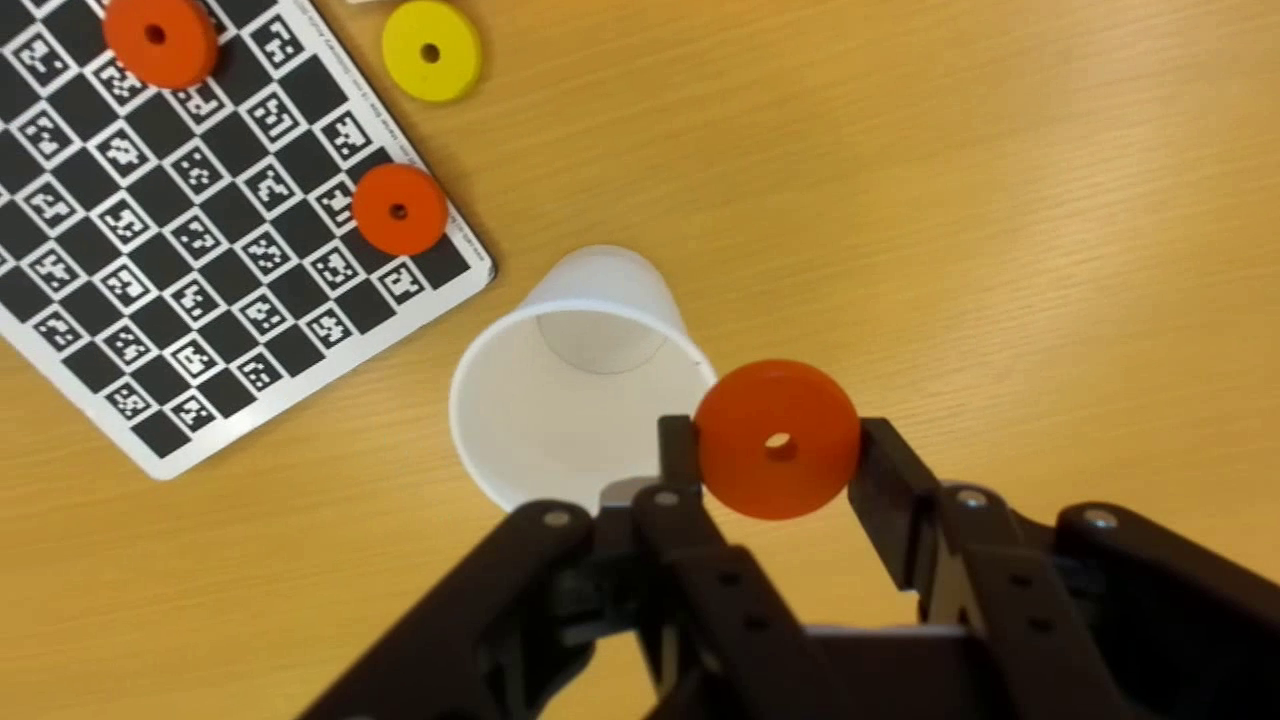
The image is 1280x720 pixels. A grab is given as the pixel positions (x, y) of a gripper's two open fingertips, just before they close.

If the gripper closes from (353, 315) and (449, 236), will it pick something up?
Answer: No

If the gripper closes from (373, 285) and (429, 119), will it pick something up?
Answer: Yes

